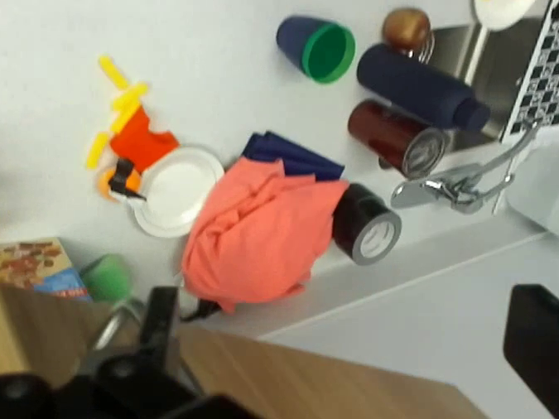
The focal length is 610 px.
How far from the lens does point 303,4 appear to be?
2.848 feet

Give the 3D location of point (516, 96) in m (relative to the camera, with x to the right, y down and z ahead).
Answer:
(0.471, -0.226, 1.281)

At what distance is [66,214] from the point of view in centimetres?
82.2

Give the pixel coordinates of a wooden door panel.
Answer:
(334, 396)

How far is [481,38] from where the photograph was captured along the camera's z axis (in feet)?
3.711

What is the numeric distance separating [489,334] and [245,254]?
0.509 meters

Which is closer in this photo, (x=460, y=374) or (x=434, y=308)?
(x=460, y=374)

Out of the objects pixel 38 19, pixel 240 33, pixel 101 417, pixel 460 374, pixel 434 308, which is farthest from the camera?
pixel 434 308

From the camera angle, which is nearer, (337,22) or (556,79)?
(337,22)

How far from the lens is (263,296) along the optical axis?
106.2 cm

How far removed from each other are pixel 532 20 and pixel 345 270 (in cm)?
58.0

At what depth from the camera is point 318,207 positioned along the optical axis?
3.483 ft

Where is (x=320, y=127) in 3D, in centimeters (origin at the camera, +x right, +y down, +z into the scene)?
(6.5, -13.5, 101.7)

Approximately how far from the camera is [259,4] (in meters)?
0.826

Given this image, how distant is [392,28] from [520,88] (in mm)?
426

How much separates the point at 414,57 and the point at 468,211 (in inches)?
17.63

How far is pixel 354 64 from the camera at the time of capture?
990mm

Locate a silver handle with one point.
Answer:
(113, 327)

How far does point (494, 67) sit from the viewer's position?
3.929ft
